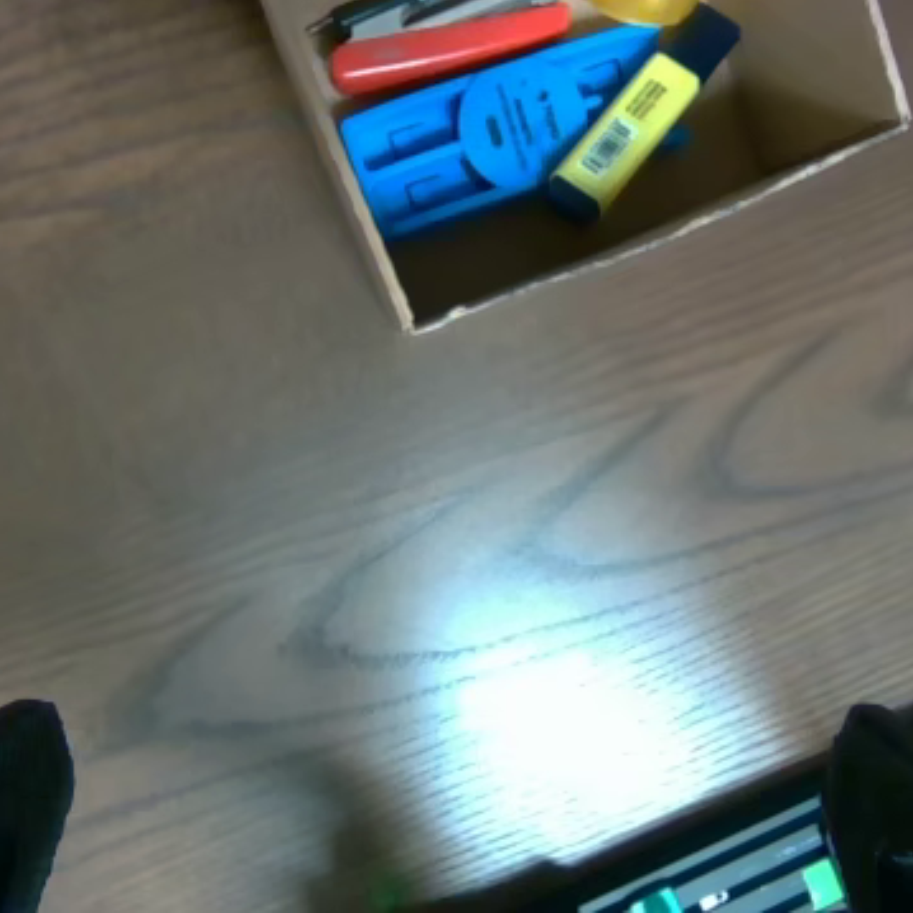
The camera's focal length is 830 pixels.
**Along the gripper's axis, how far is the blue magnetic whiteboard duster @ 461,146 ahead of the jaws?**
290 mm

